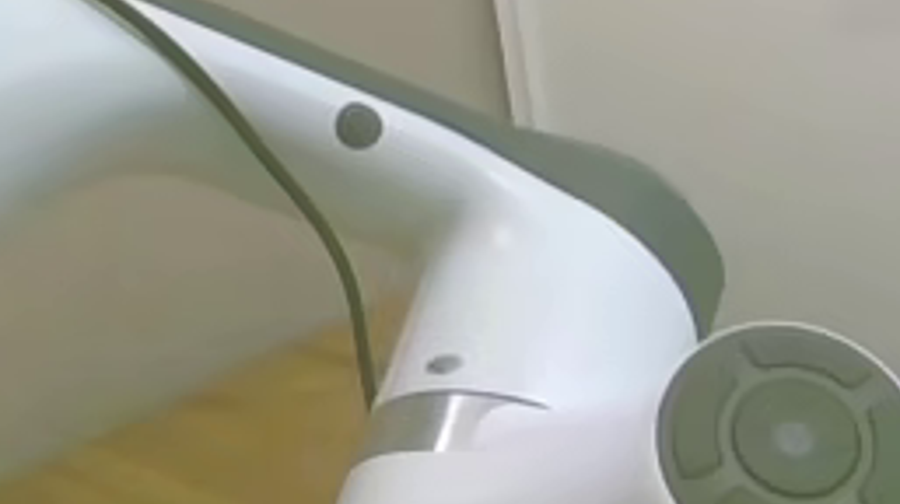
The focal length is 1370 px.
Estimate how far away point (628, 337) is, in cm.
41.2
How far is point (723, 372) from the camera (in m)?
0.349
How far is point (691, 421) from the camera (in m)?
0.340
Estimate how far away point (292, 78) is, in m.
0.407
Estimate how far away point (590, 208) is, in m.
0.432
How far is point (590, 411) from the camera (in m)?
0.365
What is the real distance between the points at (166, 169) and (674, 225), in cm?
15.9
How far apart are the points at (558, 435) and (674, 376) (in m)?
0.037
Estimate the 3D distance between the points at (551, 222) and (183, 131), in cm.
11.3
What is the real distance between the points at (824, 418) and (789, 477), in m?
0.020
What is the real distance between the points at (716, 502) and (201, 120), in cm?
18.4
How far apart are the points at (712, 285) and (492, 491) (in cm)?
12.2
